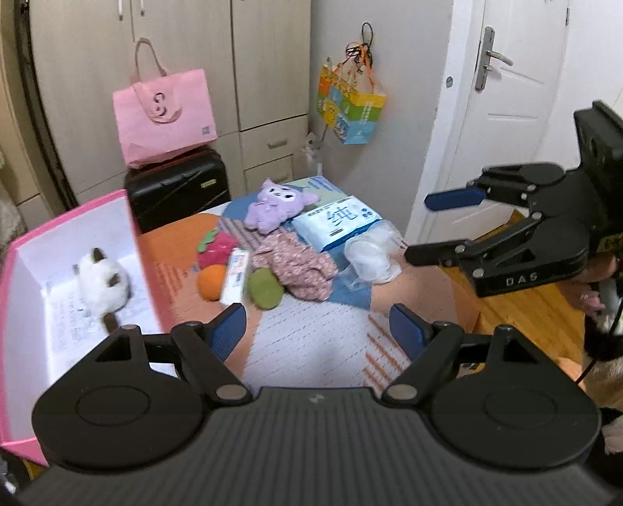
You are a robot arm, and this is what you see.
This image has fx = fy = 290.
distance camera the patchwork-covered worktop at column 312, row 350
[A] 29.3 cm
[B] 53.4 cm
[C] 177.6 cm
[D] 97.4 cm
A

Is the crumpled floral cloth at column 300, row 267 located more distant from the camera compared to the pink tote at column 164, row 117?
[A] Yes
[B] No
B

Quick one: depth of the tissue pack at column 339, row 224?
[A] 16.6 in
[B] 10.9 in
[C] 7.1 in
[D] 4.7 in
A

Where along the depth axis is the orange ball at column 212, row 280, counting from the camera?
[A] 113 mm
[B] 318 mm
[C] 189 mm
B

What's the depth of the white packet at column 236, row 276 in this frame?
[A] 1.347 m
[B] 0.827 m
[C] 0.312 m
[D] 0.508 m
C

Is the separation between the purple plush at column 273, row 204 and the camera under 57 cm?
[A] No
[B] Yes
B

